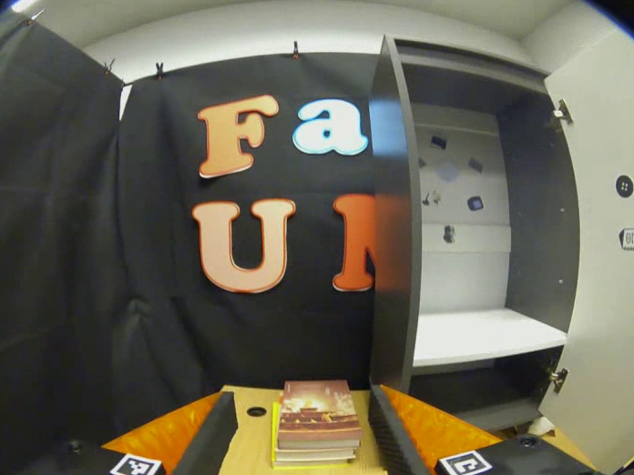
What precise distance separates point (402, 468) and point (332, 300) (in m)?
0.802

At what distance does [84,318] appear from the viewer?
58.9cm

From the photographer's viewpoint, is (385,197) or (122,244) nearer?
(385,197)

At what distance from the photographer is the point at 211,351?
890 millimetres

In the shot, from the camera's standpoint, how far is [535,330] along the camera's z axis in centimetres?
45.2

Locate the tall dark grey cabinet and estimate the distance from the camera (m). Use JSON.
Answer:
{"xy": [395, 231], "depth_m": 0.505}

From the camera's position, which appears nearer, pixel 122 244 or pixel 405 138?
pixel 405 138

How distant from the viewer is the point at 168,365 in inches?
33.32

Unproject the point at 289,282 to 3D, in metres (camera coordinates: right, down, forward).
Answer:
(-0.085, 0.157, 0.879)

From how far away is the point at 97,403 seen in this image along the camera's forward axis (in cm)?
51.7

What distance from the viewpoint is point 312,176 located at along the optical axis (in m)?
0.883

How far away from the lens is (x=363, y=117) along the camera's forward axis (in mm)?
886

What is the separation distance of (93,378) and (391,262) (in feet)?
2.838

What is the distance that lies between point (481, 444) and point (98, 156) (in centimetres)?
109.8

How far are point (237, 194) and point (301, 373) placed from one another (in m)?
0.705

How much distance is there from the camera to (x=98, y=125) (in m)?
0.719

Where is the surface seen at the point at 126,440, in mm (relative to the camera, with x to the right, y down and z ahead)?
(-75, 90, 69)

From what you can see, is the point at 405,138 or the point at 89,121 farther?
the point at 89,121
